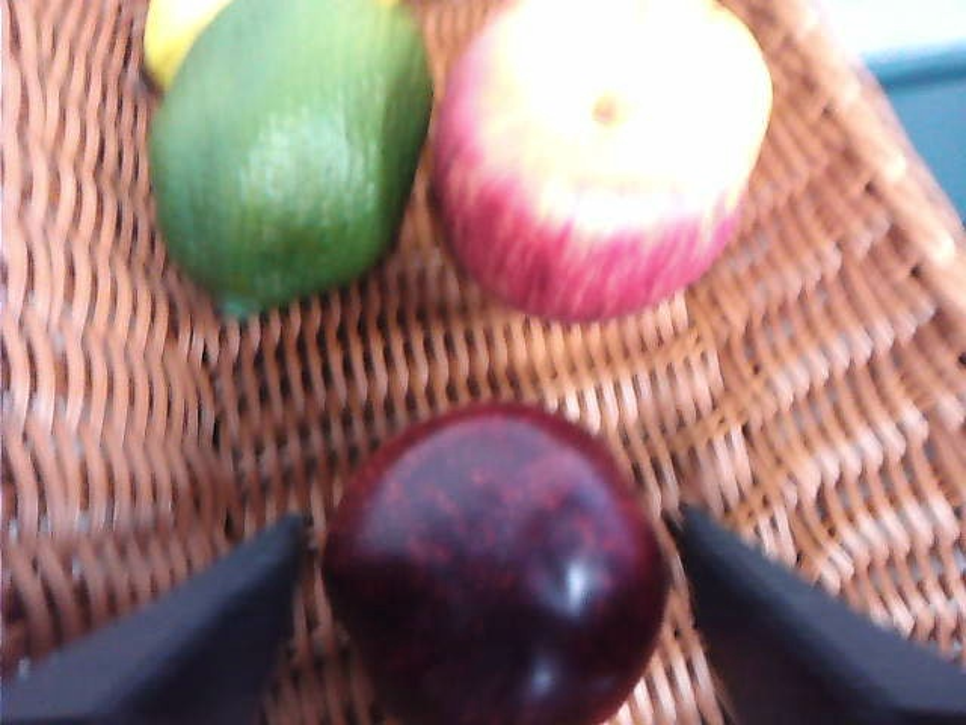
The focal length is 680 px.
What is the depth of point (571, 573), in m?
0.103
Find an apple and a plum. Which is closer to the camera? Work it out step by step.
Apple: pixel (604, 151), depth: about 12.8 cm
Plum: pixel (497, 564), depth: about 10.3 cm
Comparison: 10.3 < 12.8
Closer: plum
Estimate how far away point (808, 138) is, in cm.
15.9
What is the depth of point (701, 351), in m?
0.184
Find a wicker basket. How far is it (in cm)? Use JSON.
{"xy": [846, 393], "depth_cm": 15.6}
